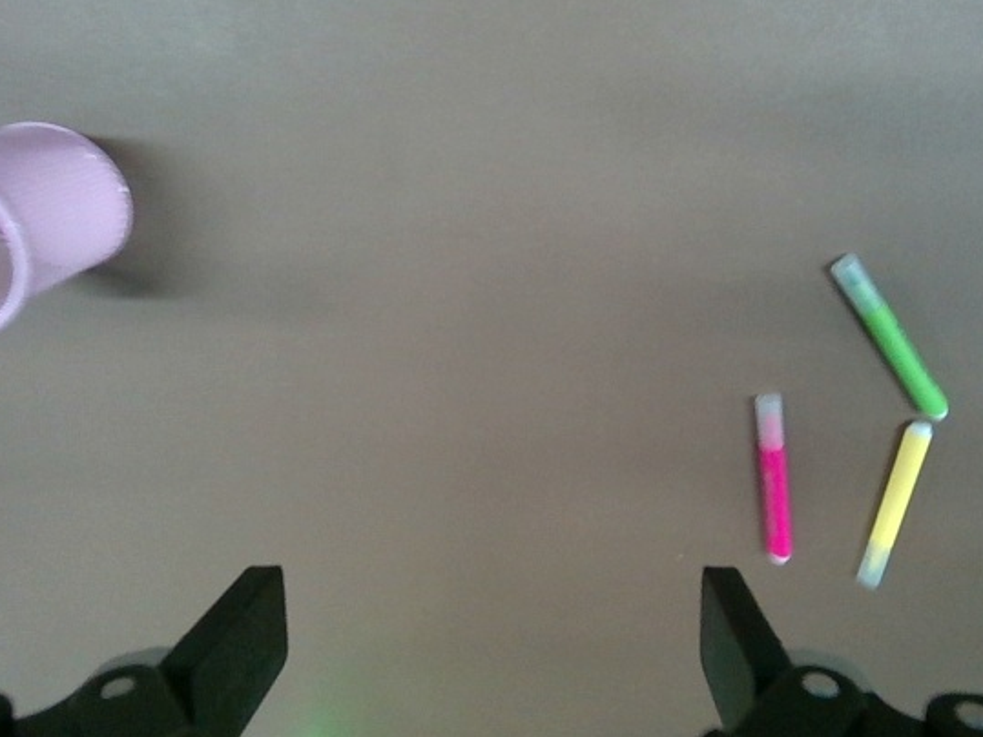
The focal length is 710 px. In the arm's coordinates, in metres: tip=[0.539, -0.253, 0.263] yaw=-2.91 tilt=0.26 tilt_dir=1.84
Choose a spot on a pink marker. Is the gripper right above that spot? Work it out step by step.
Pink marker: at (770, 404)
Going straight down, the gripper lands at: (514, 293)
Error right in the picture ≈ 0.161 m
Error up in the picture ≈ -0.077 m
Picture right, in the arm's axes = (cos(yaw), sin(yaw)) = (cos(-2.91), sin(-2.91)) = (-0.973, -0.230)
Picture up, in the arm's axes = (-sin(yaw), cos(yaw)) = (0.230, -0.973)
Move = error right × picture right + error up × picture up = 0.161 × (-0.973, -0.230) + (-0.077) × (0.230, -0.973) = (-0.174, 0.038) m
Target = tip + move = (0.539, -0.253) + (-0.174, 0.038) = (0.365, -0.215) m
Distance to move = √((-0.174)² + 0.038²) = 0.178 m
Lined up (within 0.02 m)? 0.178 ≥ 0.02, so no
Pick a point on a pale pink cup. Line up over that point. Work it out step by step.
Pale pink cup: at (41, 203)
Going straight down, the gripper lands at: (514, 293)
Error right in the picture ≈ -0.217 m
Error up in the picture ≈ 0.070 m
Picture right, in the arm's axes = (cos(yaw), sin(yaw)) = (cos(-2.91), sin(-2.91)) = (-0.973, -0.230)
Picture up, in the arm's axes = (-sin(yaw), cos(yaw)) = (0.230, -0.973)
Move = error right × picture right + error up × picture up = -0.217 × (-0.973, -0.230) + 0.070 × (0.230, -0.973) = (0.227, -0.018) m
Target = tip + move = (0.539, -0.253) + (0.227, -0.018) = (0.766, -0.271) m
Distance to move = √(0.227² + (-0.018)²) = 0.228 m
Lined up already (within 0.02 m)? 0.228 ≥ 0.02, so no
